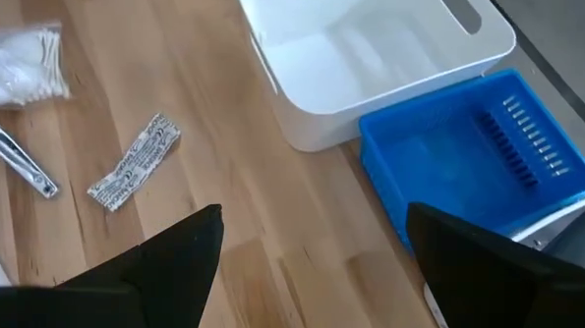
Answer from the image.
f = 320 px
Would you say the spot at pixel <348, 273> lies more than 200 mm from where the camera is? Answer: Yep
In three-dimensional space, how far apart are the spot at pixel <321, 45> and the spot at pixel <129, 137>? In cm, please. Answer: Just about 20.5 cm.
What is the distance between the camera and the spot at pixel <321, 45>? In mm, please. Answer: 327 mm, roughly.
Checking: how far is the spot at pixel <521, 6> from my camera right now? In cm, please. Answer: Maybe 165.8 cm.
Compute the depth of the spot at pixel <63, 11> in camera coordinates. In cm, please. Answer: Estimated at 31.9 cm.
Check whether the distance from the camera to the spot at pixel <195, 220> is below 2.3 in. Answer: Nope
